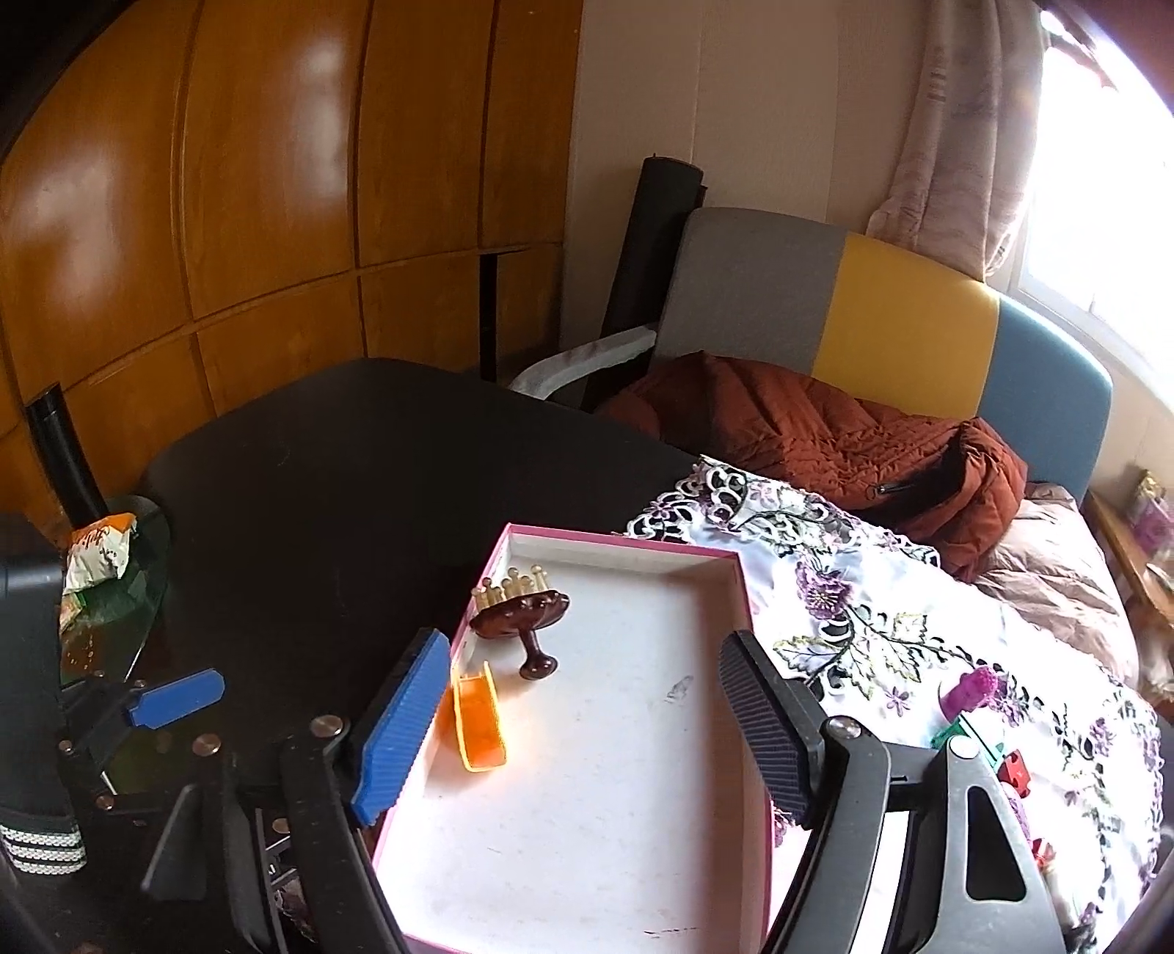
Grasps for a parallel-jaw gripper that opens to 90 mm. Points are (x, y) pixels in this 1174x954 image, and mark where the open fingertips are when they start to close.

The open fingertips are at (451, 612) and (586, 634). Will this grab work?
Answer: Yes

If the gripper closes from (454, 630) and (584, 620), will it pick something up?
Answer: Yes

